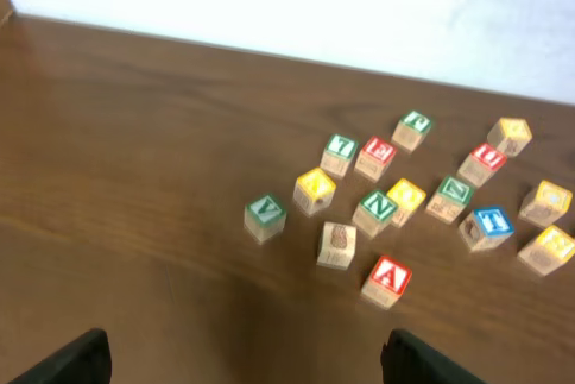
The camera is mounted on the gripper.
- TCP to the cube at (385, 285) along tool axis (inches): 7.9
- the cube at (385, 285) lateral offset (inches; count left as positive): -4.8
